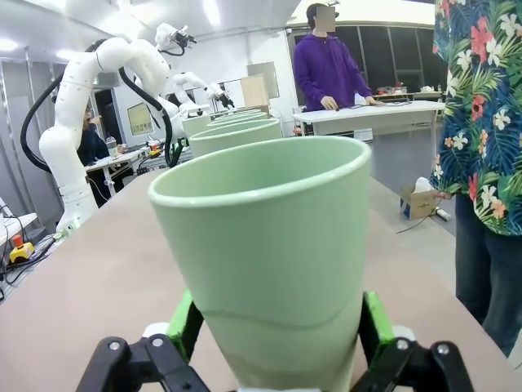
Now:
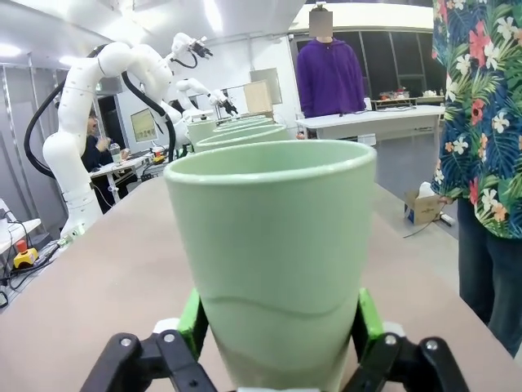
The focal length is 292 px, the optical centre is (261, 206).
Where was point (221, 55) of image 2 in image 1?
[218, 49]
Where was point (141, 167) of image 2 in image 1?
[137, 161]
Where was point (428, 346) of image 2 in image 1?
[439, 350]
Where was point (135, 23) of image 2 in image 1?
[133, 17]
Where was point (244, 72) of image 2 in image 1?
[241, 65]
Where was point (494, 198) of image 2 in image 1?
[494, 194]
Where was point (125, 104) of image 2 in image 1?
[121, 98]
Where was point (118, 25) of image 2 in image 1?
[115, 19]
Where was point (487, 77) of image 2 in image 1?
[488, 73]
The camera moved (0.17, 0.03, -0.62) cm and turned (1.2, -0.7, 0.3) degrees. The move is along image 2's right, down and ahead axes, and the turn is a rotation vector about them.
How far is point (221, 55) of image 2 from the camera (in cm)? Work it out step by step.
Match in image 1: (218, 49)
Lens distortion: too large to triangulate
Depth by eye: about 536.4 cm
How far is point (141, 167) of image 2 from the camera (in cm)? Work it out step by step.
Match in image 1: (137, 161)
Lens distortion: too large to triangulate
Depth by eye: about 250.6 cm
